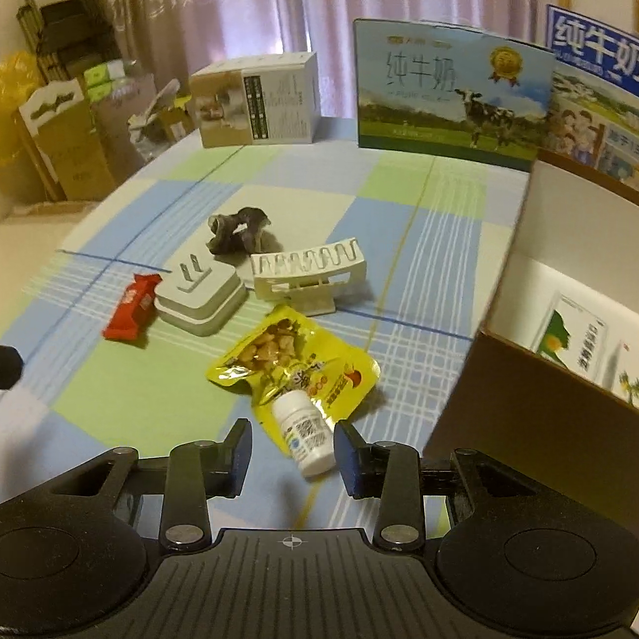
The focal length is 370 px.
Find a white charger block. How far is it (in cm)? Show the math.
Pixel: (198, 296)
Opposite edges: (172, 324), (226, 264)
Apparent size = √((226 − 172)² + (324 − 264)²) = 81 px
True size ≈ 6.7 cm
Distance from the camera = focal length × true size / apparent size = 370 × 6.7 / 81 = 30.6 cm
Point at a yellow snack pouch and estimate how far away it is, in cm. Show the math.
Pixel: (288, 353)
Opposite edges: (255, 416), (334, 336)
Apparent size = √((334 − 255)² + (416 − 336)²) = 112 px
True size ≈ 7.5 cm
Distance from the camera = focal length × true size / apparent size = 370 × 7.5 / 112 = 24.8 cm
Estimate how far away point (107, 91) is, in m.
1.029
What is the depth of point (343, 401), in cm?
22.7
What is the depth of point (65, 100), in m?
1.039
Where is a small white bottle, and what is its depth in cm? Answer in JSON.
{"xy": [307, 435], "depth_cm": 20.0}
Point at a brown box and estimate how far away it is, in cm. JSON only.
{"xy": [591, 240], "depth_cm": 24.8}
